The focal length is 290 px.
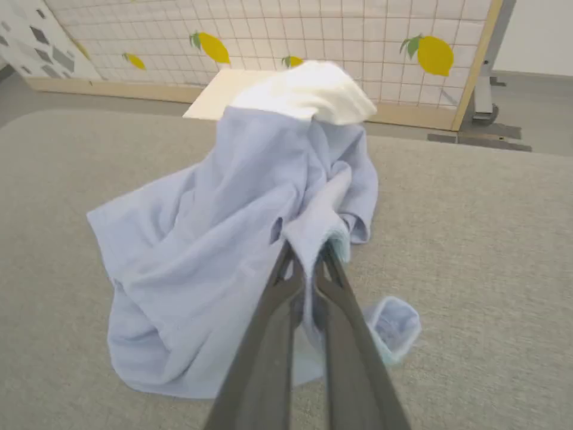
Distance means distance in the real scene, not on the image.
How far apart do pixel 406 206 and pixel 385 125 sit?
0.652m

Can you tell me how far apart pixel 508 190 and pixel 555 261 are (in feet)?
0.238

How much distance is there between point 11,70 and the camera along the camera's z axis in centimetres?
156.4

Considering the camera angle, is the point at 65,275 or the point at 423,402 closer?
the point at 423,402

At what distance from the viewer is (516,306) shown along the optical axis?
194 mm

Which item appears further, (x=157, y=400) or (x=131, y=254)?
(x=131, y=254)

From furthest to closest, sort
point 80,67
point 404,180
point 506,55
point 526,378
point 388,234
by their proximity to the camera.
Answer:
point 80,67
point 506,55
point 404,180
point 388,234
point 526,378

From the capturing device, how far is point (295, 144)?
0.600 feet

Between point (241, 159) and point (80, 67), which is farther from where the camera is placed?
point (80, 67)

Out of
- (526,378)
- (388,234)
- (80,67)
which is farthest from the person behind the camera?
(80,67)

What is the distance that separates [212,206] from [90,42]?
3.803ft

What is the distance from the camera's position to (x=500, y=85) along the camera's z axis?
828 mm

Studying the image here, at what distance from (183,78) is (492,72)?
3.070 feet

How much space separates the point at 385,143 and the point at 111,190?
1.007 ft

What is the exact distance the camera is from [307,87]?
0.185 m

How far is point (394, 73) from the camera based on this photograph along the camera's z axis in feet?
2.310

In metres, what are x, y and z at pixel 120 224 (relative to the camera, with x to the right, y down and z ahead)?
(-0.149, 0.008, 0.269)

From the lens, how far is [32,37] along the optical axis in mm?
1066

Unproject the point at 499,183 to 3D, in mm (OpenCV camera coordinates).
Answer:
(195, -29, 259)

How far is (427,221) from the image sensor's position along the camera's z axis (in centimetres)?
24.4

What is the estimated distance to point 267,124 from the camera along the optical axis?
177 mm

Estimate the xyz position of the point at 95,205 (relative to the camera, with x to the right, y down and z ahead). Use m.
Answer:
(-0.206, -0.010, 0.322)

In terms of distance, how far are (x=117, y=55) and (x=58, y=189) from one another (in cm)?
87.2
